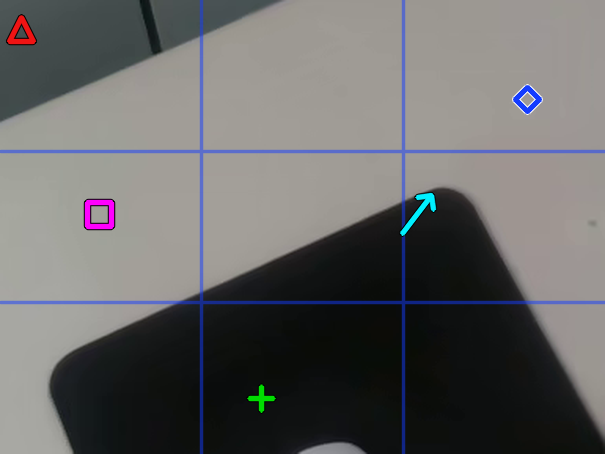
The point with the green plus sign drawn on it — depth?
18.7 inches
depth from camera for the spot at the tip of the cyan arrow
20.0 inches
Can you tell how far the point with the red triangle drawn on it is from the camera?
26.4 inches
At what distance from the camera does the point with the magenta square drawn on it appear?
19.9 inches
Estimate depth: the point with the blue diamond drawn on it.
20.8 inches
